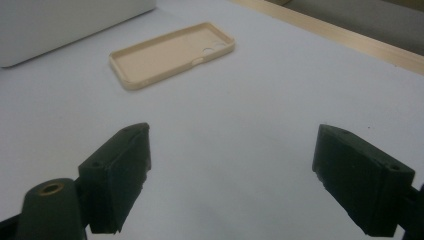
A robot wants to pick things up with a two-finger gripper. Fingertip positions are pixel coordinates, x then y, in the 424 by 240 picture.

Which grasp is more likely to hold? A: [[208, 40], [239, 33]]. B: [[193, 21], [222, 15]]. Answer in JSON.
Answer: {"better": "A", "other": "misses"}

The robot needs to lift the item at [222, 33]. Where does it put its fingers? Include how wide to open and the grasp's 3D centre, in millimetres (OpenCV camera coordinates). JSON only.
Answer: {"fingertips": [[183, 60], [194, 71]], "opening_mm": 28, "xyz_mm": [-31, -72, 294]}

